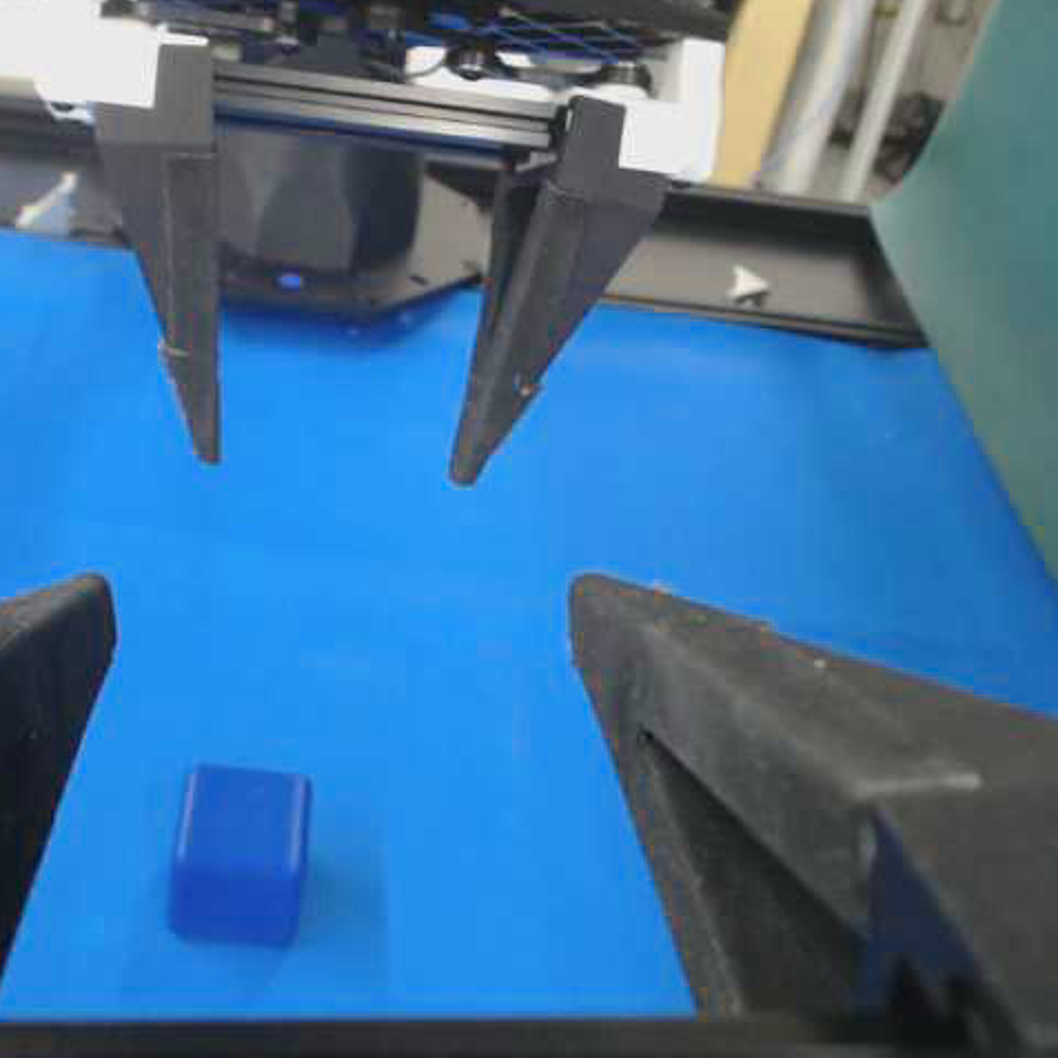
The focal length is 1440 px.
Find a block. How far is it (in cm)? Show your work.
Position in the image: (240, 850)
Edge pixels: (230, 944), (249, 770)
Span in the image = sqrt((249 - 230)^2 + (944 - 770)^2) = 175 px
Physical span: about 5.3 cm
Depth = focal length * physical span / span in the image = 1440 * 5.3 / 175 = 43.6 cm
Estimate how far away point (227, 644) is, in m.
0.556
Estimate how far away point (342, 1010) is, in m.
0.439
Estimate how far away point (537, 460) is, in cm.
67.8
